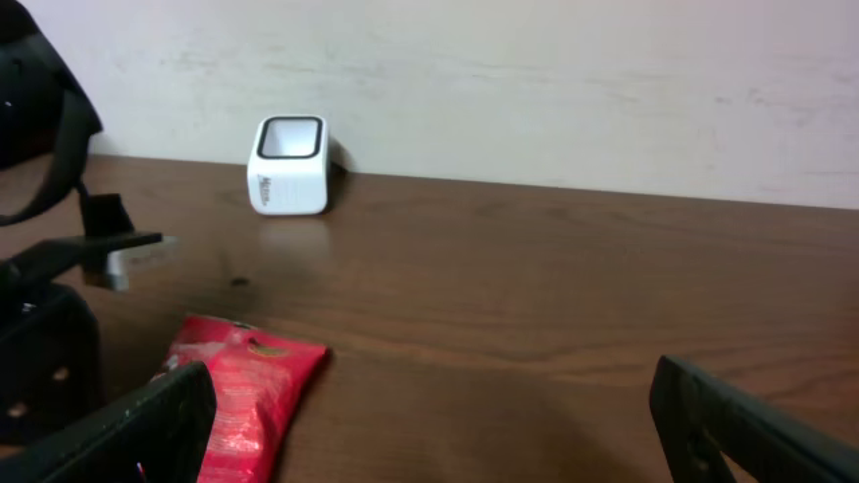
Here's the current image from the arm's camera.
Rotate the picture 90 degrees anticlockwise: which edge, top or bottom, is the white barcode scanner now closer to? Bottom.
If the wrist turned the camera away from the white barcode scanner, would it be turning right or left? Right.
